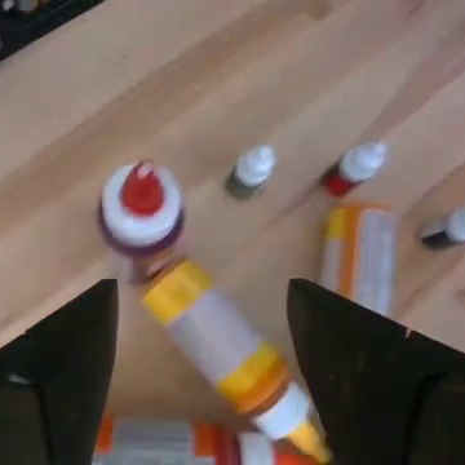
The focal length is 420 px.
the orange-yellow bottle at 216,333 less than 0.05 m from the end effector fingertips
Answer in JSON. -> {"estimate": false}
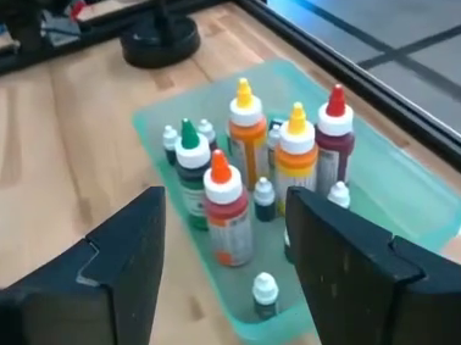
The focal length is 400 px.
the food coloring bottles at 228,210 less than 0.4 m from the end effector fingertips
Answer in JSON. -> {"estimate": true}
